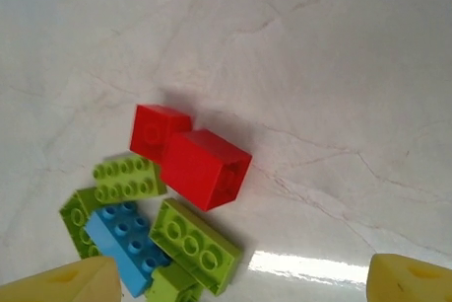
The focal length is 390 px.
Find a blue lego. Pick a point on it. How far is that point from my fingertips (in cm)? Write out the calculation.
Where the fingertips would meet: at (241, 274), depth ≈ 9.3 cm
Blue lego: at (116, 228), depth ≈ 26.0 cm
Ahead = object depth - fingertip depth = 26.0 - 9.3 = 16.7 cm
Right of the fingertips ≈ -8.2 cm
Down from the fingertips ≈ 3.2 cm
Total distance = sqrt(ahead^2 + right^2 + down^2) = sqrt(16.7^2 + (-8.2)^2 + 3.2^2) = 18.9 cm
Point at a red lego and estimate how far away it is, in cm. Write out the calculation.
Pixel: (204, 167)
Edge pixels: (167, 147), (239, 189)
Apparent size = sqrt((239 - 167)^2 + (189 - 147)^2) = 83 px
Physical size ≈ 4.9 cm
Distance from the camera = focal length * physical size / apparent size = 390 * 4.9 / 83 = 23.0 cm
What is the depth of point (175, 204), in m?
0.255
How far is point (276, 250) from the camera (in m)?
0.227
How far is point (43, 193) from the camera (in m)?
0.357
